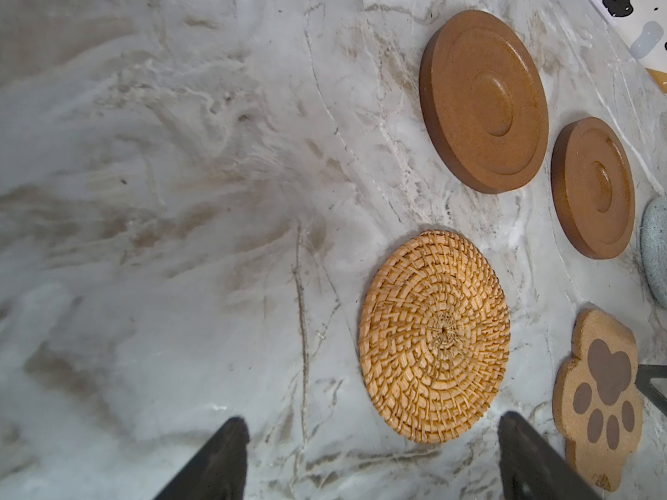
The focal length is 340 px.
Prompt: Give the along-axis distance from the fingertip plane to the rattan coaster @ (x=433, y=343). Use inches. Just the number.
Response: 3.1

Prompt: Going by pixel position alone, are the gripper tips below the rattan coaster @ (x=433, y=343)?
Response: yes

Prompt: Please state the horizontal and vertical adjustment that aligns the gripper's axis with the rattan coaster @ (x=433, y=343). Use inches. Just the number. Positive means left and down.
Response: -1.3, 1.7

